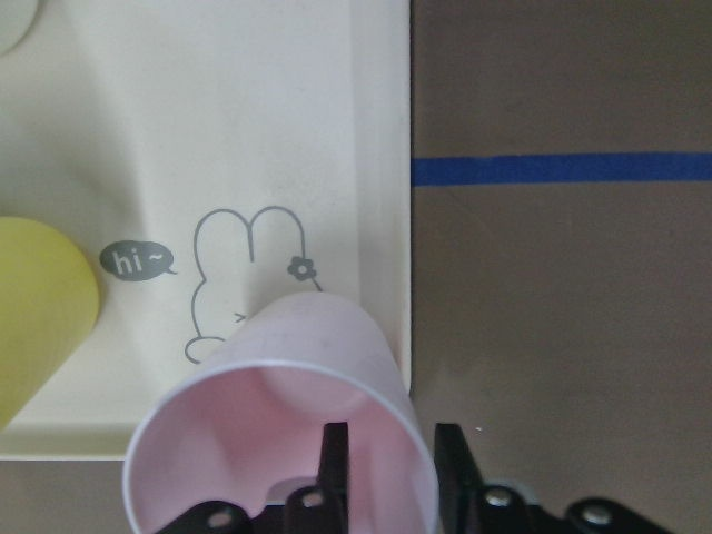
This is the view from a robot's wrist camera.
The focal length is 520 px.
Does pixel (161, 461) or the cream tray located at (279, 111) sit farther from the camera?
The cream tray located at (279, 111), by depth.
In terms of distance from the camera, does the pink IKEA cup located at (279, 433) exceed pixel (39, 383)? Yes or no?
yes
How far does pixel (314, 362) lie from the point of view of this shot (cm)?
It's about 12.0 cm away.
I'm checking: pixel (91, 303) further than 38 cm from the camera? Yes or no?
no
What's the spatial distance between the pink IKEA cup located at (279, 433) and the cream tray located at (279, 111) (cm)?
~12.0 cm
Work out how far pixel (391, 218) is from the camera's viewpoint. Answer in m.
Approximately 0.188 m.
